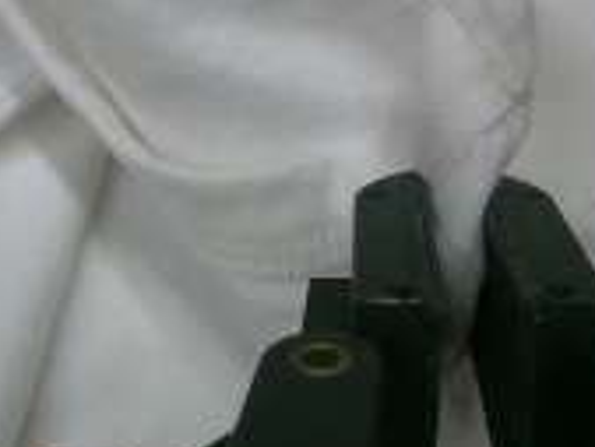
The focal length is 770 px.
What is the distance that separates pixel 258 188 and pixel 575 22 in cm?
8.9

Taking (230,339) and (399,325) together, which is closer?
(399,325)

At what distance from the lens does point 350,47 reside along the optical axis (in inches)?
4.71

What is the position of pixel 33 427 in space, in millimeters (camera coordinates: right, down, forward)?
(-43, 33, 132)

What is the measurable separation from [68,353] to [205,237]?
1.39 inches

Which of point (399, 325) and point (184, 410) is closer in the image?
point (399, 325)

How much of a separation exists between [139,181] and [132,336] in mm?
27

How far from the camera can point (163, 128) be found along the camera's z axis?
0.416 feet

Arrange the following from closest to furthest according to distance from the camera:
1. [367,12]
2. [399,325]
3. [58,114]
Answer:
[399,325]
[367,12]
[58,114]

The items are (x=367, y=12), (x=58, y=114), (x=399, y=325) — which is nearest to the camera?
(x=399, y=325)

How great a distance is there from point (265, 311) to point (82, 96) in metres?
0.046

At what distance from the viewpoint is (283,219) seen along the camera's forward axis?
0.115 m

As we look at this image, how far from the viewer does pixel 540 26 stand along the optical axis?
0.161m

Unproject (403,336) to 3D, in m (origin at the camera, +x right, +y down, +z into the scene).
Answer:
(0.011, 0.011, 0.075)

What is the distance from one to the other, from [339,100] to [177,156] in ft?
0.093

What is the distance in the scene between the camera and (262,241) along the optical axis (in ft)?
0.383

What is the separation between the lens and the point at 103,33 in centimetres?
12.3

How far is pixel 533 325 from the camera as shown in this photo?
0.239 ft

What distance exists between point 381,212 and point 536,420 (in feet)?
0.101

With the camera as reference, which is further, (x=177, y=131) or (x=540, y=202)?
(x=177, y=131)

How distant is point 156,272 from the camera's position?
0.128 metres

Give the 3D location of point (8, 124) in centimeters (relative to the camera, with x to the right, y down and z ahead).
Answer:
(-5.0, -1.8, 14.0)

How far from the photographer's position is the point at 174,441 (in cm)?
12.7
